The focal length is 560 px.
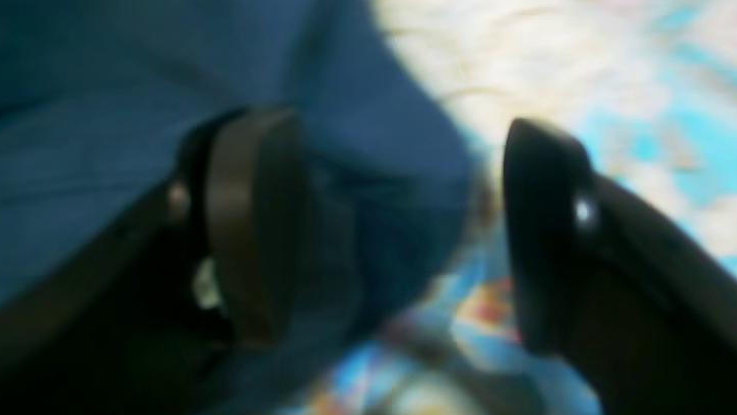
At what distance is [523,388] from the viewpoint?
0.463 feet

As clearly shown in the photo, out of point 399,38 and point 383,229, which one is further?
point 399,38

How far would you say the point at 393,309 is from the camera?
0.145 metres

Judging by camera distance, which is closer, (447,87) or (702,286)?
(702,286)

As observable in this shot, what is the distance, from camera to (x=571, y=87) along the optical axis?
0.477 ft

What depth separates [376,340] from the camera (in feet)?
0.489

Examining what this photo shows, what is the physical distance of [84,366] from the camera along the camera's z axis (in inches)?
2.66

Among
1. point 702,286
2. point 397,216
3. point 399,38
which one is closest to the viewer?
point 702,286

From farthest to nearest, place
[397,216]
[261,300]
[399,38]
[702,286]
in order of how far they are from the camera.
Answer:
[399,38] → [397,216] → [261,300] → [702,286]

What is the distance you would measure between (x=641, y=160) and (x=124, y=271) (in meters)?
0.122

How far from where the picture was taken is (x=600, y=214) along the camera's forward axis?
0.264ft

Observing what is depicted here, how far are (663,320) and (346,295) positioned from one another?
84 mm

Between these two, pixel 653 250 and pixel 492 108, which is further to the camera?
pixel 492 108

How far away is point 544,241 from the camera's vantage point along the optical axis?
9.1 centimetres

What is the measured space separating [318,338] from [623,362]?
0.282 ft

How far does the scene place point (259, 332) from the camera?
9.3 centimetres

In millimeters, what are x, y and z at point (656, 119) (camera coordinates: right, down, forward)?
(74, -23, 139)

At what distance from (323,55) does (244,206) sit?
0.072 m

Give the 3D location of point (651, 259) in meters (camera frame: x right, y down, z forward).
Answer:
(0.037, 0.007, 0.071)

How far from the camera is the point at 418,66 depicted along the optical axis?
0.154 m

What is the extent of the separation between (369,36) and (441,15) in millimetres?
24

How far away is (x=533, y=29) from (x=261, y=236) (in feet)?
0.339

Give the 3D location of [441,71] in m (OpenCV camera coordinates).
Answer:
(0.021, -0.038, 0.154)
